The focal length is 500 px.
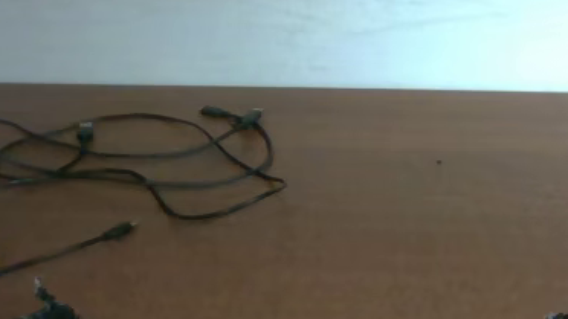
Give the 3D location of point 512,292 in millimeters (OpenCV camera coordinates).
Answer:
(152, 88, 317)

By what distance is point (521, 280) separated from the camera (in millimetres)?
325

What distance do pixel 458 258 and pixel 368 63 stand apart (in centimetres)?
31.9

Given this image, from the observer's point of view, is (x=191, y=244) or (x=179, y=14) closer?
(x=191, y=244)

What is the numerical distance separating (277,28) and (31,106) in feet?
1.01

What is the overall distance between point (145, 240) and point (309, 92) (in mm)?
298

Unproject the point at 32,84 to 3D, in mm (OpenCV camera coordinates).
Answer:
(-328, -98, 678)

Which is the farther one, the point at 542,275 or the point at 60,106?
the point at 60,106

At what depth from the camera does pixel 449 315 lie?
305 mm

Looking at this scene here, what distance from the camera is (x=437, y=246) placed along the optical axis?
35.9 cm

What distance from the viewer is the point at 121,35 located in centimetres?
63.4

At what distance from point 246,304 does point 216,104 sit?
0.32m

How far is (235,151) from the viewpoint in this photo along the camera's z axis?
49.4 cm

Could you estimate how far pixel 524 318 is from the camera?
11.73 inches

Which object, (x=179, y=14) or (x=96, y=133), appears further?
(x=179, y=14)

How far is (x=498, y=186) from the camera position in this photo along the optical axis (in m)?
0.42

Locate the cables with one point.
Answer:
(87, 128)

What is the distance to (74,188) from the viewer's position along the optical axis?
0.46 metres
